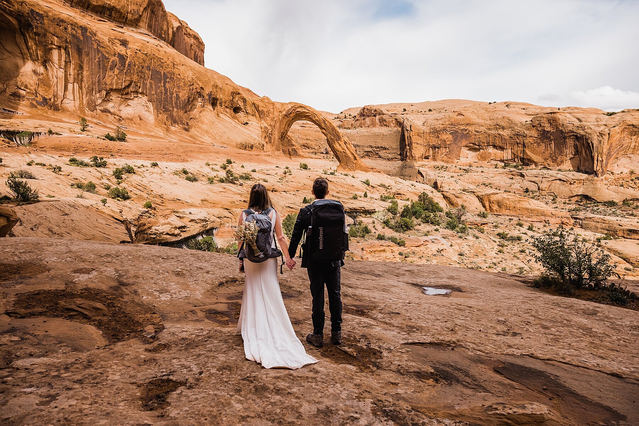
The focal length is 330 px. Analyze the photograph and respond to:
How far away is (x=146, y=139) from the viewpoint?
83.9 feet

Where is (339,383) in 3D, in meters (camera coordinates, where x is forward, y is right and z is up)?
(2.92, 0.17, -1.50)

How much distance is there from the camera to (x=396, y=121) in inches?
1674

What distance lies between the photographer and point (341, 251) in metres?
3.85

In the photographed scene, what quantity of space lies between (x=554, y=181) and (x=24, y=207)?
48412mm

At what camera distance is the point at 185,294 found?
17.9 feet

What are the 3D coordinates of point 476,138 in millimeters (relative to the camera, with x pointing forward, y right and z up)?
(49625, 23375, 11171)

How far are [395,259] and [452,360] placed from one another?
12246mm

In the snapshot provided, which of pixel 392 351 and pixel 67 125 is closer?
pixel 392 351

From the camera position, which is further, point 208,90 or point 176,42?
point 176,42

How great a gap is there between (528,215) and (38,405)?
35.3m

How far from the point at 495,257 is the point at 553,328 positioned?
572 inches

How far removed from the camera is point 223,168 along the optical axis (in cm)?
2234

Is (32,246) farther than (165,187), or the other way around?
(165,187)

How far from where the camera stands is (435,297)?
275 inches

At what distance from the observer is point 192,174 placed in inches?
771

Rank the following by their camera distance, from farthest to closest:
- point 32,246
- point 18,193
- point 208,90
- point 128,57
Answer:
point 208,90, point 128,57, point 18,193, point 32,246

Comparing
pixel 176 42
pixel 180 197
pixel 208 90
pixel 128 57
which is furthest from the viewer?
pixel 176 42

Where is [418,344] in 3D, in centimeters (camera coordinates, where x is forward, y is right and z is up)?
(414, 124, -164)

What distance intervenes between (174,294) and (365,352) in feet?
10.7

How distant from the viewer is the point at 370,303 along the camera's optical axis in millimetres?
5996

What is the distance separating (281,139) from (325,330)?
110 ft

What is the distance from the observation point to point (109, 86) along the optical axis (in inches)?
1053
